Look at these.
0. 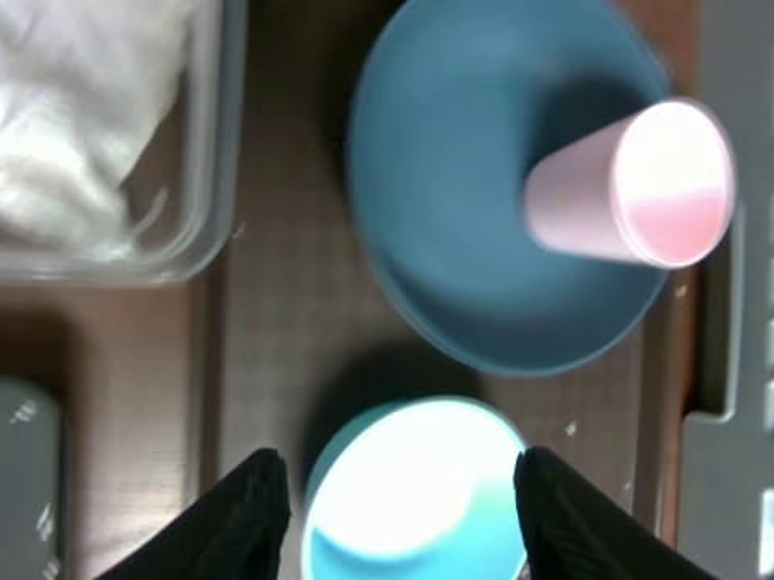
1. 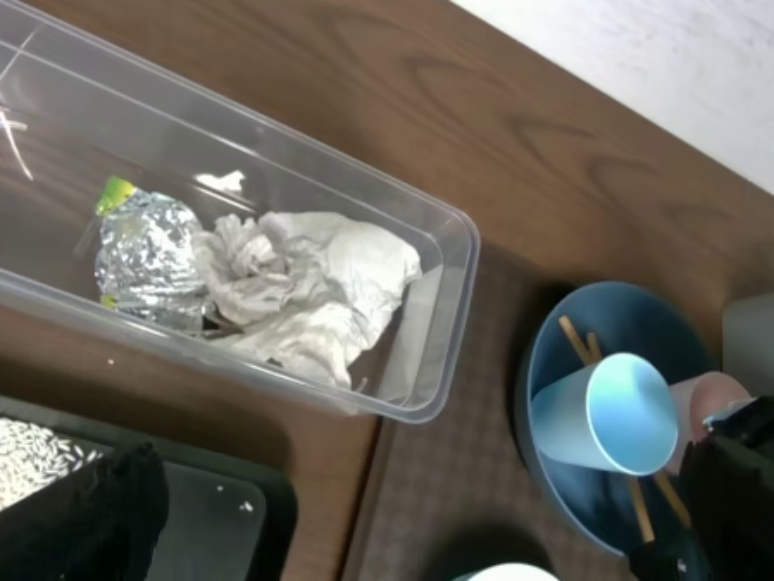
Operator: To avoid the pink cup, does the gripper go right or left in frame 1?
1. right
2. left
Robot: 2
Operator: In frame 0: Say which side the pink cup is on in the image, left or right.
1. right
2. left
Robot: 1
